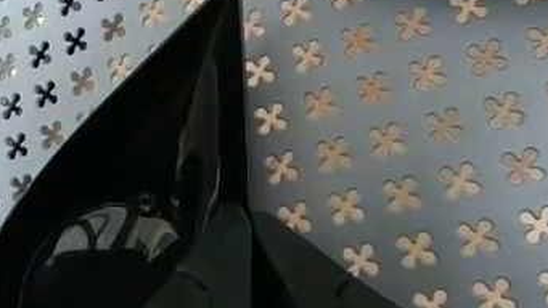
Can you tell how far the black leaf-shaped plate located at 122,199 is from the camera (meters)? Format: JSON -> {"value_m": 0.13}
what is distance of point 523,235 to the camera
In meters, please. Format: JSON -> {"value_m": 0.11}
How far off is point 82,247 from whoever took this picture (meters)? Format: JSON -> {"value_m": 0.13}
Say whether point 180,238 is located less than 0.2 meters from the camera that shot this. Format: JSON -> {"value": true}
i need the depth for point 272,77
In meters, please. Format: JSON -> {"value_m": 0.13}
